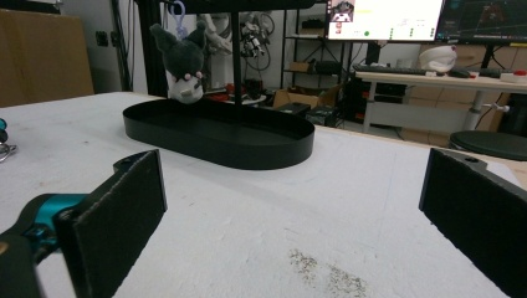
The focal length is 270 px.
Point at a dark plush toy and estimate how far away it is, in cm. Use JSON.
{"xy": [182, 52], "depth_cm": 42.1}
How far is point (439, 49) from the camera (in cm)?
147.0
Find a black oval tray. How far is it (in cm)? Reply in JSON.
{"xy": [208, 121], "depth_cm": 46.4}
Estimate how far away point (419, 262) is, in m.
0.18
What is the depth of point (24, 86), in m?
1.66
